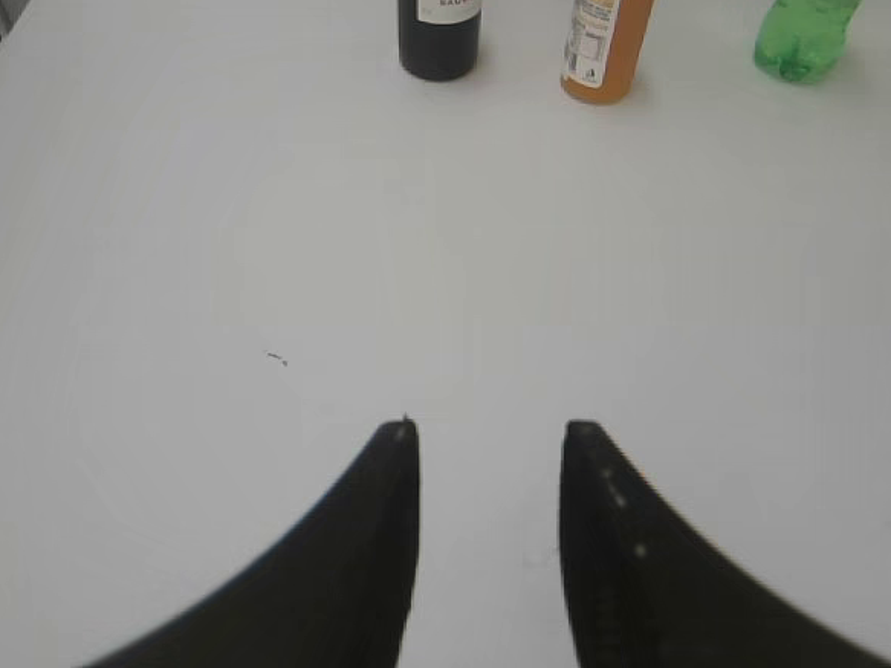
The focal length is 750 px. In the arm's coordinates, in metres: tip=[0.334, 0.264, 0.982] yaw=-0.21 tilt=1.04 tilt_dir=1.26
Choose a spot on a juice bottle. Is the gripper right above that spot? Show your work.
Juice bottle: at (612, 19)
Spot straight below the gripper: below the picture
Gap right in the picture ≈ 0.104 m
Gap up in the picture ≈ 0.379 m
Picture right, in the arm's axes = (cos(yaw), sin(yaw)) = (cos(-0.21), sin(-0.21)) = (0.978, -0.208)
Picture up, in the arm's axes = (-sin(yaw), cos(yaw)) = (0.208, 0.978)
Move = gap right × picture right + gap up × picture up = 0.104 × (0.978, -0.208) + 0.379 × (0.208, 0.978) = (0.181, 0.349) m
Target = tip + move = (0.334, 0.264) + (0.181, 0.349) = (0.515, 0.613) m
Length of the move = √(0.181² + 0.349²) = 0.393 m
Lined up (within 0.02 m)? 0.393 ≥ 0.02, so no
